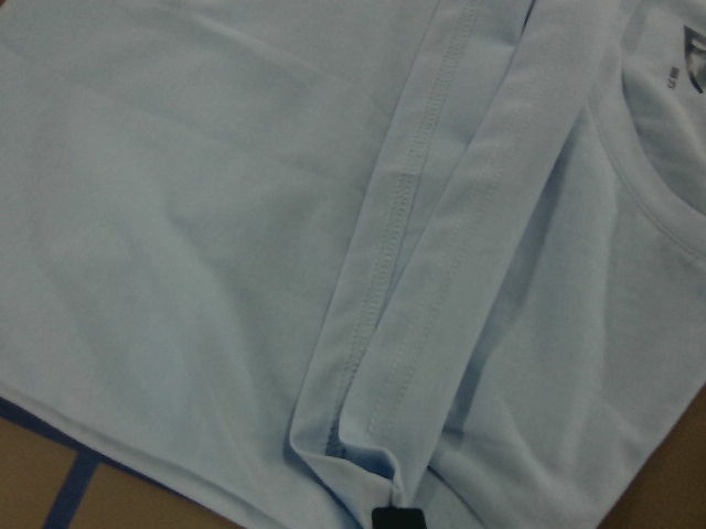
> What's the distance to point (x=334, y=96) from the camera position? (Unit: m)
roughly 0.240 m
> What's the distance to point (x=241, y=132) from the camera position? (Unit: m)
roughly 0.238 m
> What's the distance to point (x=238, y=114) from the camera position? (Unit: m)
roughly 0.241 m
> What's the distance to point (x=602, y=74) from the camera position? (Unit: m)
roughly 0.235 m
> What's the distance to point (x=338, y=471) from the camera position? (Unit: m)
roughly 0.182 m
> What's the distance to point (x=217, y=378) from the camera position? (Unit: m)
roughly 0.208 m
